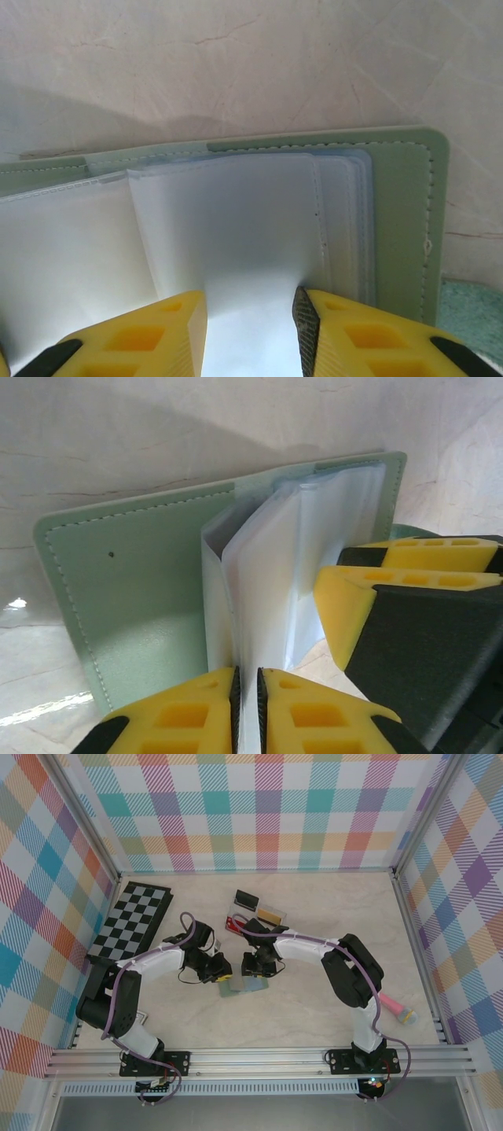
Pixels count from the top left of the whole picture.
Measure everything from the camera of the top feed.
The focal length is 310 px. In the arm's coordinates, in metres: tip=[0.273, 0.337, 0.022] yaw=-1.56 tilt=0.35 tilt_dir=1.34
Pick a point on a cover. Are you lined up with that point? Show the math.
Cover: pixel (401, 228)
Where the gripper would land: (255, 300)
Gap right in the picture ≈ 0.037 m
Gap up in the picture ≈ 0.030 m
Picture right, in the arm's axes = (cos(yaw), sin(yaw)) = (cos(-1.56), sin(-1.56)) = (0.011, -1.000)
Picture up, in the arm's axes = (-sin(yaw), cos(yaw)) = (1.000, 0.011)
Move = gap right · picture right + gap up · picture up = 0.037 · (0.011, -1.000) + 0.030 · (1.000, 0.011) = (0.030, -0.037) m
Goal = tip + move = (0.273, 0.337) + (0.030, -0.037) = (0.303, 0.300) m
Length of the move = √(0.030² + (-0.037)²) = 0.048 m
Lined up (within 0.02 m)? 0.048 ≥ 0.02, so no
